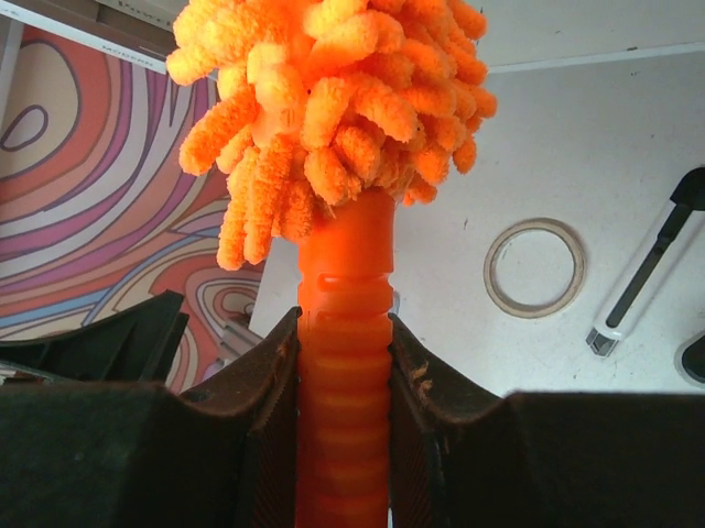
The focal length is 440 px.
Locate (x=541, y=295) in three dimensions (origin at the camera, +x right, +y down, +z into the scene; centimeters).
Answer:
(17.8, 2.5, 40.6)

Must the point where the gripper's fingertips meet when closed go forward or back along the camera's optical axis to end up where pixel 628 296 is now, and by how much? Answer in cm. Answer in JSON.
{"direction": "forward", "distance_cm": 20.1}

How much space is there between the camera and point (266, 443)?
67mm

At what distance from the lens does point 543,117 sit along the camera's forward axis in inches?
16.87

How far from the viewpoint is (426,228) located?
1.647 feet

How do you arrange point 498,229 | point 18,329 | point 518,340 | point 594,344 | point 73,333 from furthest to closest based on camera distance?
point 18,329
point 498,229
point 518,340
point 594,344
point 73,333

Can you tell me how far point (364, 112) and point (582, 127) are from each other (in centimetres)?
39.3

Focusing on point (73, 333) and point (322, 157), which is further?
point (73, 333)

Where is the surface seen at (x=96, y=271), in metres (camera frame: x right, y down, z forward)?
(-0.344, 0.003, 0.585)

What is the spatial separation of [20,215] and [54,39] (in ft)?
0.68

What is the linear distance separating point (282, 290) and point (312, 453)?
1.851 ft

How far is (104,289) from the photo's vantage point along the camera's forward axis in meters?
0.60

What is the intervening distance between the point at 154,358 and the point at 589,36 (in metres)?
0.36

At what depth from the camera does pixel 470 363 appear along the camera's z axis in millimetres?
444

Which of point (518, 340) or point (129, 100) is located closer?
point (518, 340)

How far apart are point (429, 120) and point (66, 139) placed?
57.4 centimetres

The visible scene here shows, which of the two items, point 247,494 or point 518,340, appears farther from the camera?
point 518,340

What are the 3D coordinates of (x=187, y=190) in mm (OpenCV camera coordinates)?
(-243, -116, 648)

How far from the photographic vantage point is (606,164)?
0.38 m

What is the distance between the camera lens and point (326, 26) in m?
0.09

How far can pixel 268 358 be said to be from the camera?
9.8 cm

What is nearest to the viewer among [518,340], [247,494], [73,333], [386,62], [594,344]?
[247,494]

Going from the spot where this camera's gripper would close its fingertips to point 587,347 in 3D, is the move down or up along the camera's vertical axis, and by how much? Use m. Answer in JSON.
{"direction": "down", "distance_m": 0.050}

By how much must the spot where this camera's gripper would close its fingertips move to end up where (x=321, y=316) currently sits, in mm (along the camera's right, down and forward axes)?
(-6, -6, -45)

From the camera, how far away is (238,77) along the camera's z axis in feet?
0.33

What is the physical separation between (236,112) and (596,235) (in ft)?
1.22

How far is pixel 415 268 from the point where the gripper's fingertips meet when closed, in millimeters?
364
